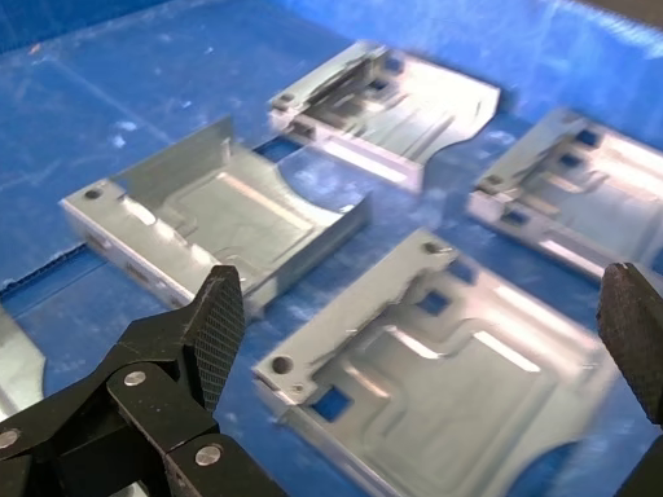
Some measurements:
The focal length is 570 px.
Prompt: Please determine how far apart the bracket at (433, 369) and the point at (526, 478) are. (in cm) A rough figure will do. Don't use digits.
Response: Six centimetres

Prompt: Give me the depth of the point at (456, 410). (in cm) A rough figure will do. Don't use digits.
Response: Twenty-three centimetres

Prompt: Is the bracket at (433, 369) nearer than 16 centimetres to the camera or not? True or false?
Response: False

Prompt: What's the straight distance from the point at (517, 369) over to the point at (452, 382)? (in cm) A rough figure will do. Don't use digits.
Response: Three centimetres

